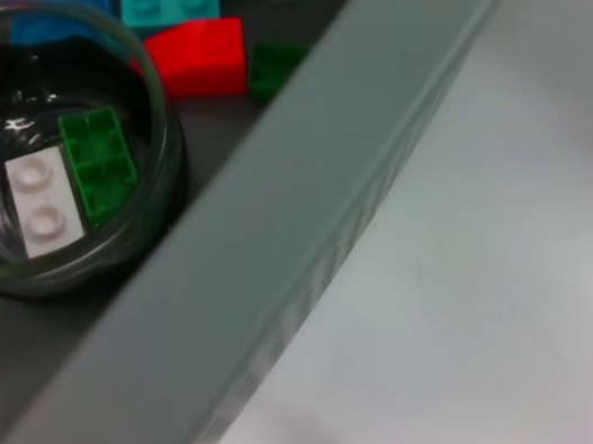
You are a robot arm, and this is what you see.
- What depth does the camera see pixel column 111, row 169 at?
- ~0.201 metres
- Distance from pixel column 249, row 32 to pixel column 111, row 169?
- ~0.069 metres
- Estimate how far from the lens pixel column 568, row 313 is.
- ~0.204 metres
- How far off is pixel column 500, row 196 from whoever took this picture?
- ~0.213 metres
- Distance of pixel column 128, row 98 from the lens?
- ~0.203 metres
